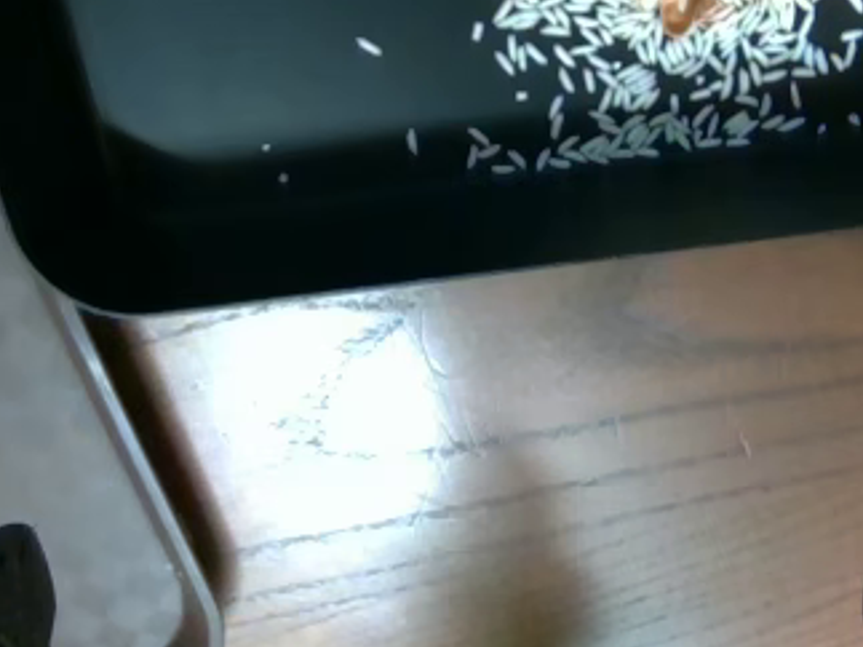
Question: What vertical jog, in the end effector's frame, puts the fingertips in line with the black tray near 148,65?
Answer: 3.1cm up

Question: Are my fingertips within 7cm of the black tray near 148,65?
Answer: no

